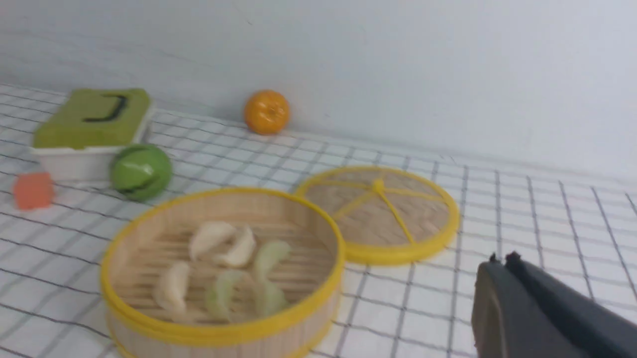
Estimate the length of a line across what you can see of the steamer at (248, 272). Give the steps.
Physical size: about 21.3 cm
Edges: (100, 272), (343, 272)
Size in pixels = 343 - 100 = 243 px
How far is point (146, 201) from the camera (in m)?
0.602
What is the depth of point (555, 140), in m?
0.695
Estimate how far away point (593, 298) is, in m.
0.484
